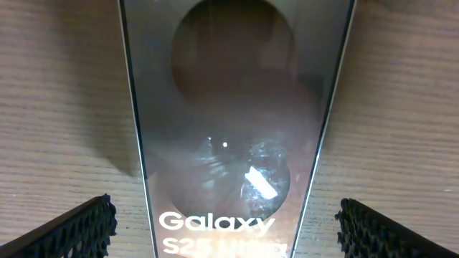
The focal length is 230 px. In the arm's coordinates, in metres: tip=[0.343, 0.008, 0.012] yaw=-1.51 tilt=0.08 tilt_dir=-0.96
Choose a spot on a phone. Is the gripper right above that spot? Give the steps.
Phone: pixel (233, 60)
Spot straight below the gripper: (227, 189)
Error right in the image ≈ 0.003 m
Error up in the image ≈ 0.058 m
Image right, in the arm's axes = (cos(yaw), sin(yaw)) = (cos(-1.51), sin(-1.51)) = (0.061, -0.998)
Image up, in the arm's axes = (-sin(yaw), cos(yaw)) = (0.998, 0.061)
Move = error right × image right + error up × image up = 0.003 × (0.061, -0.998) + 0.058 × (0.998, 0.061) = (0.058, 0.001) m
Target = tip + move = (0.343, 0.008) + (0.058, 0.001) = (0.401, 0.009) m
Length of the move = √(0.058² + 0.001²) = 0.058 m
Lined up (within 0.02 m)? 0.058 ≥ 0.02, so no
